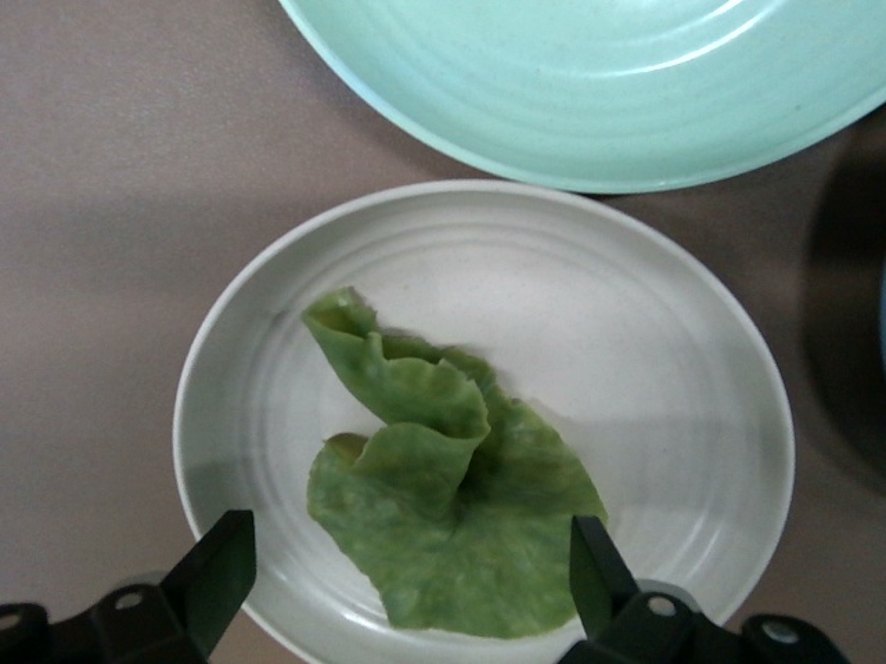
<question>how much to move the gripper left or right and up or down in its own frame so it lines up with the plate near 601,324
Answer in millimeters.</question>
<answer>Right: 59 millimetres; up: 66 millimetres</answer>
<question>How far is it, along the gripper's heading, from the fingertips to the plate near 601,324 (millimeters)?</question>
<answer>13 millimetres</answer>
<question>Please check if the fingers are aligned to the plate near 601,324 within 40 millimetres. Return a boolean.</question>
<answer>False</answer>
